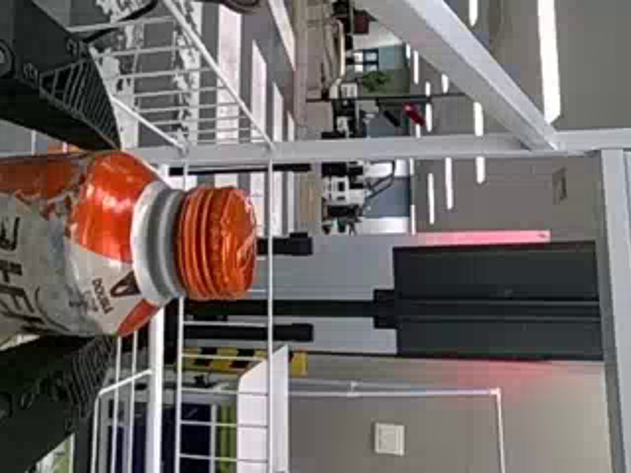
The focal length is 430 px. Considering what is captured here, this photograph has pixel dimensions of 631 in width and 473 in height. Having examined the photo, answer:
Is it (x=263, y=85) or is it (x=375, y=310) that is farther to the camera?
(x=263, y=85)

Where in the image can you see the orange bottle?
(105, 202)

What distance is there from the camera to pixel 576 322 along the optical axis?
1207mm

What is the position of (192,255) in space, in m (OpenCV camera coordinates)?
(-0.042, 0.006, 0.141)

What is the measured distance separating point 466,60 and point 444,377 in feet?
6.201

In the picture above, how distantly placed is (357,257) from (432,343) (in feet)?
2.329

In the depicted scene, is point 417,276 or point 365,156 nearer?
point 365,156

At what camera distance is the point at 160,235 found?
0.144 meters

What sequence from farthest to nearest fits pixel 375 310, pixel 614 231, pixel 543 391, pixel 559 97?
pixel 559 97, pixel 543 391, pixel 375 310, pixel 614 231

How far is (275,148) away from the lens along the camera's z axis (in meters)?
0.351

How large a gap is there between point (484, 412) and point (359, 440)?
1.740 feet

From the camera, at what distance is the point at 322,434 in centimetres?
191.1

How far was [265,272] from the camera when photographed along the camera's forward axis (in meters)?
2.017

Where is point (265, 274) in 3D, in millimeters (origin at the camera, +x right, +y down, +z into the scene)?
(-242, 182, 2017)

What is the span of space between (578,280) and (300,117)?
5.457m

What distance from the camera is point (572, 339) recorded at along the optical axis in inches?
47.44

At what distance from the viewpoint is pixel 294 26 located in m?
6.014

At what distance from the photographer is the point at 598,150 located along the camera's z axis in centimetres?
32.8
